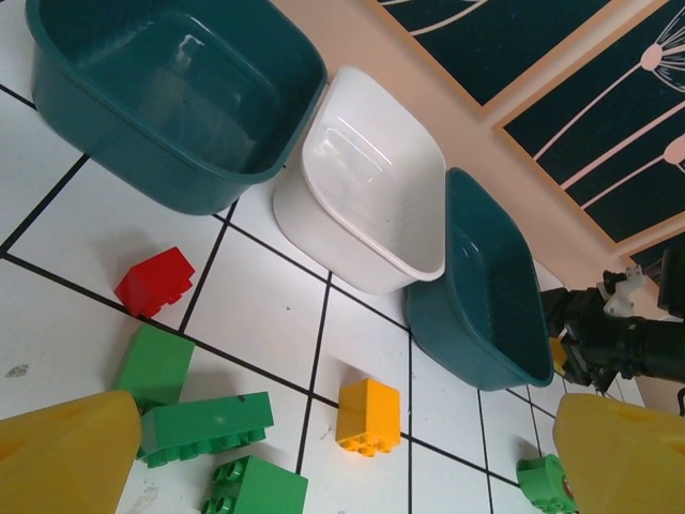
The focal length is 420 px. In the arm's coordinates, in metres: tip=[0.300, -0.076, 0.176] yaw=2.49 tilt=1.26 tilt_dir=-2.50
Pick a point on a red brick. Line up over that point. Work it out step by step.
Red brick: at (155, 281)
Where the gripper would land: (107, 511)
Gap right in the image ≈ -0.021 m (measured in the arm's xy plane; from this camera angle, the point appears right of the landing spot)
Gap up in the image ≈ 0.103 m
Image right, in the arm's axes = (cos(yaw), sin(yaw)) = (cos(2.49), sin(2.49)) = (-0.795, 0.606)
Image up, in the arm's axes = (-sin(yaw), cos(yaw)) = (-0.606, -0.795)
Move = gap right × image right + gap up × image up = -0.021 × (-0.795, 0.606) + 0.103 × (-0.606, -0.795) = (-0.046, -0.095) m
Target = tip + move = (0.300, -0.076) + (-0.046, -0.095) = (0.254, -0.171) m
Length of the move = √((-0.046)² + (-0.095)²) = 0.106 m
Lined up before the move (within 0.02 m)? 0.106 ≥ 0.02, so no
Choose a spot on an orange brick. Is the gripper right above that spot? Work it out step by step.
Orange brick: at (369, 416)
Where the gripper would land: (107, 511)
Gap right in the image ≈ 0.134 m
Gap up in the image ≈ 0.066 m
Image right, in the arm's axes = (cos(yaw), sin(yaw)) = (cos(2.49), sin(2.49)) = (-0.795, 0.606)
Image up, in the arm's axes = (-sin(yaw), cos(yaw)) = (-0.606, -0.795)
Move = gap right × image right + gap up × image up = 0.134 × (-0.795, 0.606) + 0.066 × (-0.606, -0.795) = (-0.147, 0.029) m
Target = tip + move = (0.300, -0.076) + (-0.147, 0.029) = (0.153, -0.047) m
Length of the move = √((-0.147)² + 0.029²) = 0.150 m
Lined up (within 0.02 m)? 0.150 ≥ 0.02, so no
